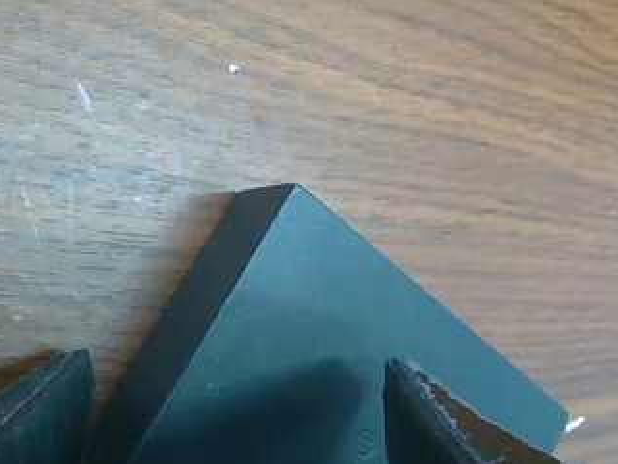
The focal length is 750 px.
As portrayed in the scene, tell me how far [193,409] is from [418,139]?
3.89 inches

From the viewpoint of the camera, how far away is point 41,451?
112 millimetres

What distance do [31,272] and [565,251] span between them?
0.513ft

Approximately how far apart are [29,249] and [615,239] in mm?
181

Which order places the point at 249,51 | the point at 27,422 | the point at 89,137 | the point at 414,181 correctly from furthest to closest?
the point at 414,181 > the point at 249,51 > the point at 89,137 > the point at 27,422

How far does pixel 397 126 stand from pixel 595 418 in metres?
0.12

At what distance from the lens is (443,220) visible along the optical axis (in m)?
0.20

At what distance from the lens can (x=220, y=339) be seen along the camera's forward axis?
13.9 cm

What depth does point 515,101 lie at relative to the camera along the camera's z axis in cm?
21.9

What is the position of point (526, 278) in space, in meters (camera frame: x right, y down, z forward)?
(0.063, 0.014, 0.221)

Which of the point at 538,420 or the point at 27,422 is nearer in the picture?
the point at 27,422

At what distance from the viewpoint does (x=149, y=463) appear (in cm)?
13.1

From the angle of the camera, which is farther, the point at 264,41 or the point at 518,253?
the point at 518,253

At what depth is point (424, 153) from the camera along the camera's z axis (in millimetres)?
201

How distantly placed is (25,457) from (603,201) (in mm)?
195

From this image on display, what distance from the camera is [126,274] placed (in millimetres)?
156

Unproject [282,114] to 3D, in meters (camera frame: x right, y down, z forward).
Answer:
(-0.006, -0.028, 0.177)

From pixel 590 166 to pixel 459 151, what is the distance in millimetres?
55

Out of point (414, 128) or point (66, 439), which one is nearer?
point (66, 439)

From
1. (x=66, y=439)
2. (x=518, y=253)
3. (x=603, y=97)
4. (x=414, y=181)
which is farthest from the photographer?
(x=603, y=97)

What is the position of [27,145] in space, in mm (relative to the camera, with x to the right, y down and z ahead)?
(-56, -17, 146)

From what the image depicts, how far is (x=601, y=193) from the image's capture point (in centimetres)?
24.0

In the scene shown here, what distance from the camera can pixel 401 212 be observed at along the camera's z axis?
196 millimetres
